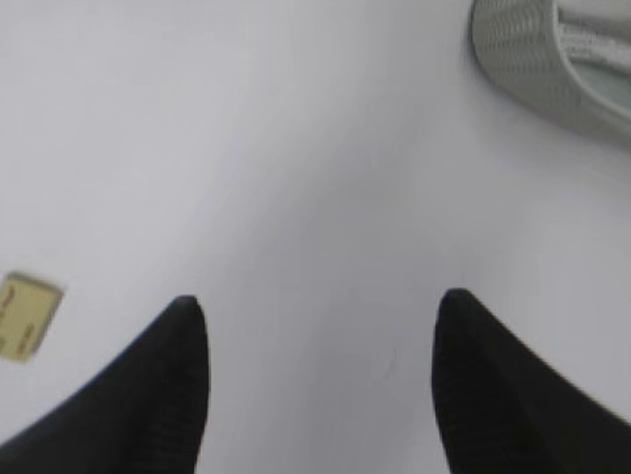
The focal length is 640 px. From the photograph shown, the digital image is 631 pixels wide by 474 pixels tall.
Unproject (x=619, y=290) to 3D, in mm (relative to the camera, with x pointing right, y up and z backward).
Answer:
(158, -28, -334)

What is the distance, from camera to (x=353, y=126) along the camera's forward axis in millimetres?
287

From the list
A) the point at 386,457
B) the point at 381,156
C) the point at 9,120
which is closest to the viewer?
the point at 9,120

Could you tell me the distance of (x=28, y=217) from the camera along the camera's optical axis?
0.265m

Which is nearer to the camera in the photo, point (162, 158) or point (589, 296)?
point (162, 158)

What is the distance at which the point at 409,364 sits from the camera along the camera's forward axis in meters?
0.316

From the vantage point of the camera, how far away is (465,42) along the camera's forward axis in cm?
29.1

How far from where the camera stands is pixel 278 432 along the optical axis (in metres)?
0.308

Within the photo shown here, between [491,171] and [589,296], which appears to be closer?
[491,171]

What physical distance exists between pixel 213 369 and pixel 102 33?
0.151m

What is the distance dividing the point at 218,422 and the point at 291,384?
3.7cm

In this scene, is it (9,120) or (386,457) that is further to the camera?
(386,457)

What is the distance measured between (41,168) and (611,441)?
0.796ft

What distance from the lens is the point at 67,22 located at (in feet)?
0.835

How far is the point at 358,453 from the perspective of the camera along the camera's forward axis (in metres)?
0.319

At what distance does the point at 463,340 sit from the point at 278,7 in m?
0.207

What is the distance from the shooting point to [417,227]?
0.303m

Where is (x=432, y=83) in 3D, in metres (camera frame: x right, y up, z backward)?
(0.053, 0.070, -0.291)

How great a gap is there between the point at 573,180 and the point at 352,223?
11.5cm

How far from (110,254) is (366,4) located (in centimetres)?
15.4

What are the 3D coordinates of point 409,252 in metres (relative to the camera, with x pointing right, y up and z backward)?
(0.045, -0.007, -0.304)

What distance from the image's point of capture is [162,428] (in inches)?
3.58

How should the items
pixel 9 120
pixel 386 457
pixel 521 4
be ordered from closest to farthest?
1. pixel 521 4
2. pixel 9 120
3. pixel 386 457
